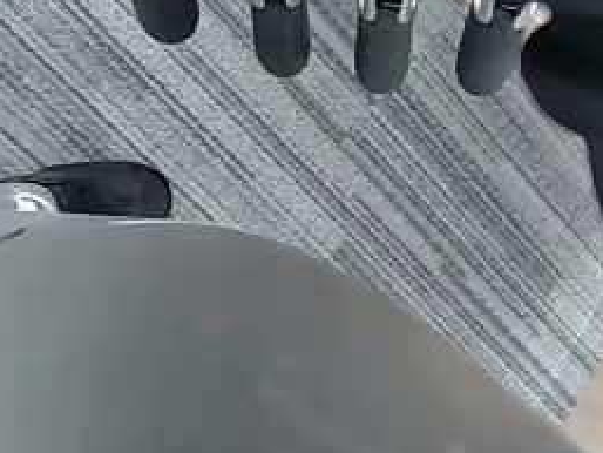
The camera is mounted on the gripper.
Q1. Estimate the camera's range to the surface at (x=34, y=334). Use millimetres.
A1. approx. 101 millimetres

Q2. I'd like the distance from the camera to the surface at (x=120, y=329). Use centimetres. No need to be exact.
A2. approx. 10 centimetres

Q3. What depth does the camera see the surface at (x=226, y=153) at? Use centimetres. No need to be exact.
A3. approx. 61 centimetres

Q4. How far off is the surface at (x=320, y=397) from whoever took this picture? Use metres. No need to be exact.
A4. approx. 0.09 metres

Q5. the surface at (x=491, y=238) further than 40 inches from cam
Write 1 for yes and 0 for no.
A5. 0

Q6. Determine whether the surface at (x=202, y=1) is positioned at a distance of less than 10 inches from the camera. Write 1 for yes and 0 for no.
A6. 0

